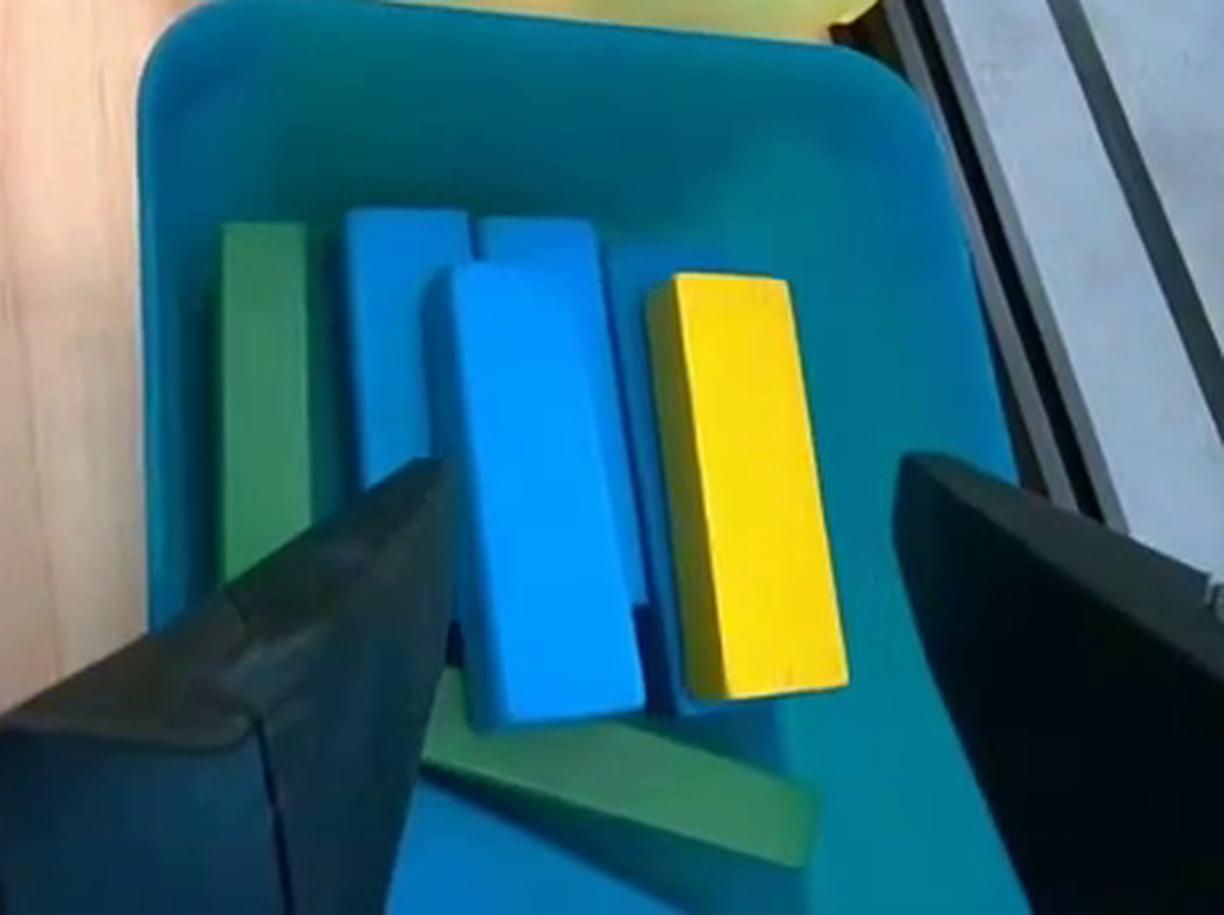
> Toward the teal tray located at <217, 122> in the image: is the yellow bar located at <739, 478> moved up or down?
up
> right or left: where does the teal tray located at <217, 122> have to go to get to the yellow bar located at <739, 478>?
right
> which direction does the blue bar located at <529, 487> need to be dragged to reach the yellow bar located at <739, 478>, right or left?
right
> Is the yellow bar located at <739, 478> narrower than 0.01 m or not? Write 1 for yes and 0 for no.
0
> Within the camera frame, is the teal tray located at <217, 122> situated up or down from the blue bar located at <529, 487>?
up
